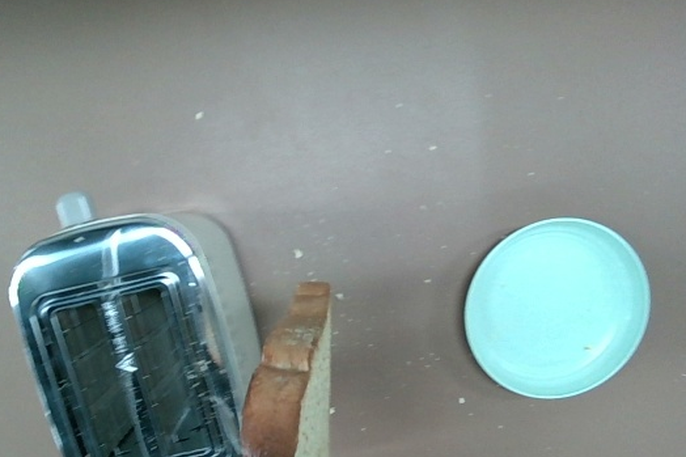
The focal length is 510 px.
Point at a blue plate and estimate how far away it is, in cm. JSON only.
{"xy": [558, 296], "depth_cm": 55.2}
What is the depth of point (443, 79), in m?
0.519
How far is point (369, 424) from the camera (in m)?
0.587
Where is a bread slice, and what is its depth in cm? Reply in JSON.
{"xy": [286, 431], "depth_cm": 14.5}
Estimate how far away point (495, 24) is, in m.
0.510
